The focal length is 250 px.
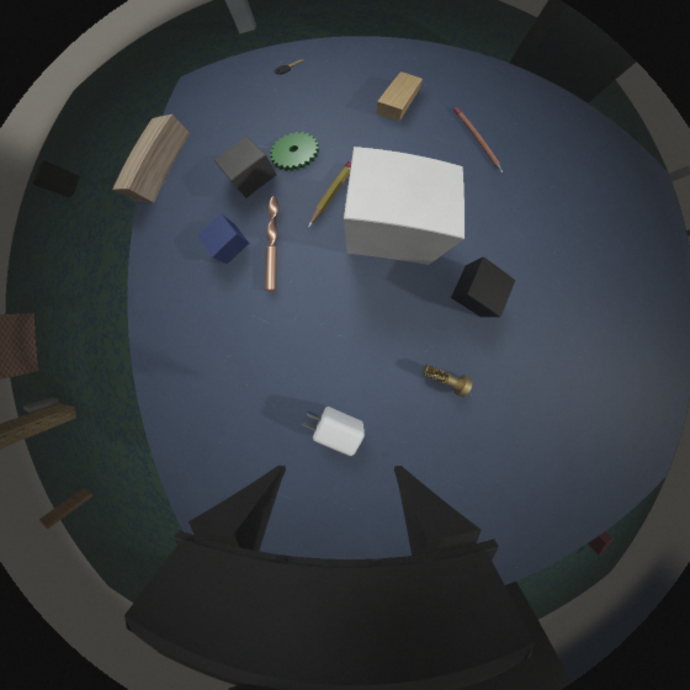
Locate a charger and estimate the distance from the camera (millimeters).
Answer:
(336,430), 226 millimeters

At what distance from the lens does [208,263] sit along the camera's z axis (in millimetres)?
252

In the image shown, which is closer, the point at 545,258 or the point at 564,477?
the point at 545,258

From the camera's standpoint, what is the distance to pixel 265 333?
0.258m

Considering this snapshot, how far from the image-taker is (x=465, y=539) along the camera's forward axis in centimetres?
7.0

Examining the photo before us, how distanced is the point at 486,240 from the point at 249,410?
1.088ft

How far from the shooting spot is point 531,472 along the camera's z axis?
265 mm

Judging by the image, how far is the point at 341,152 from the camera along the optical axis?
0.235m

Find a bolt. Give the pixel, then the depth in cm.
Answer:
[446, 378], 24.0 cm

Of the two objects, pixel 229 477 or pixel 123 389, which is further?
pixel 123 389

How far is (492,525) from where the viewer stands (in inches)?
10.84

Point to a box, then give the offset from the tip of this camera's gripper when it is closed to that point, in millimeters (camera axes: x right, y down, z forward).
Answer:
[403, 206], offset (44, -176, 3)

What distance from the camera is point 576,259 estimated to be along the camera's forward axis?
0.235 m

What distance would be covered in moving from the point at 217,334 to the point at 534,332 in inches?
14.68

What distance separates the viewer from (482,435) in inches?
10.29

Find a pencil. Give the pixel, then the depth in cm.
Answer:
[330,192], 23.2 cm

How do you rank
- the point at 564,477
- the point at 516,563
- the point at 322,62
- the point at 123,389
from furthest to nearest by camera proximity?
1. the point at 123,389
2. the point at 516,563
3. the point at 564,477
4. the point at 322,62

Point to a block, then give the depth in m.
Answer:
(223,239), 0.216 m

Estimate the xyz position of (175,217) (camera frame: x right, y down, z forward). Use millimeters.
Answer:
(-219, -165, 247)

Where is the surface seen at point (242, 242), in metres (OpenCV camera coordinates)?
(-0.108, -0.108, 0.235)

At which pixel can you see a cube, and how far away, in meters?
(483, 288), 0.205 meters

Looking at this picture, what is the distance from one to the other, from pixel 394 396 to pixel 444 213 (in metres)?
0.182

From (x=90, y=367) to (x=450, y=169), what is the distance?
1911 mm
